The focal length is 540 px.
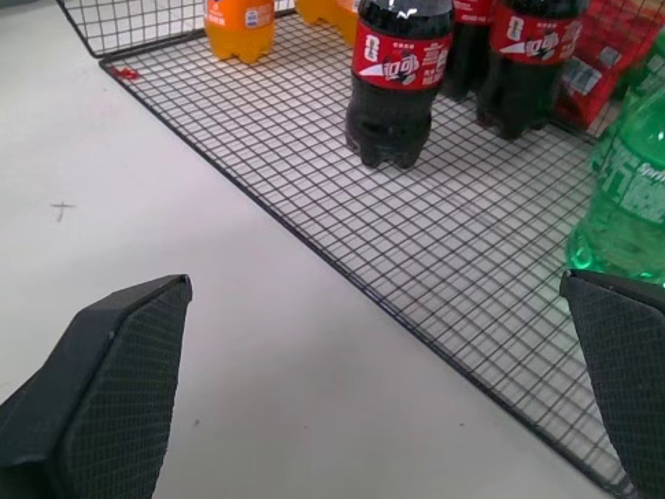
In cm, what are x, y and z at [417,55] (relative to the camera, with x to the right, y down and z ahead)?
(5.2, -11.7, 32.8)

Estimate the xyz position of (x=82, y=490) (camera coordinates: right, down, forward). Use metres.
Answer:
(-0.028, 0.027, 0.061)

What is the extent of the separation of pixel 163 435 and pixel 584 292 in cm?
7.5

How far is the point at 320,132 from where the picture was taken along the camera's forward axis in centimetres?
41.6

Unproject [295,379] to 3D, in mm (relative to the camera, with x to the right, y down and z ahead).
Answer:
(-17, 60, 253)

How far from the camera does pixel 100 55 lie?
0.457 meters

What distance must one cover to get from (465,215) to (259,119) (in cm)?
17.3

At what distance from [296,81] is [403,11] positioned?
163 mm

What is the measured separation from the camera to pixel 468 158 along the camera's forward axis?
0.408 meters

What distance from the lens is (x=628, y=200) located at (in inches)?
10.48

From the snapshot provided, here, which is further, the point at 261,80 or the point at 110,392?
the point at 261,80

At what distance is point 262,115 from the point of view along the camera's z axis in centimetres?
42.3

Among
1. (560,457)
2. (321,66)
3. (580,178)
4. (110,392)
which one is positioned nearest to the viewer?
(110,392)

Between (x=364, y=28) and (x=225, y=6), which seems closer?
(x=364, y=28)

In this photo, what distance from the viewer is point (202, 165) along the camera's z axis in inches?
14.55

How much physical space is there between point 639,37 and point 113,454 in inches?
18.79

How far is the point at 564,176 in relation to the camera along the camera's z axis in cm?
40.1

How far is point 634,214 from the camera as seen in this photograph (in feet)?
0.873

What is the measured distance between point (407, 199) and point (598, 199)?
12.0cm

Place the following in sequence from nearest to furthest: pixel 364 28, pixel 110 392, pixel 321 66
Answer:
1. pixel 110 392
2. pixel 364 28
3. pixel 321 66

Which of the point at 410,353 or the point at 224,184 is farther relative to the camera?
the point at 224,184

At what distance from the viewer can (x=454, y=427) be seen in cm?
24.3
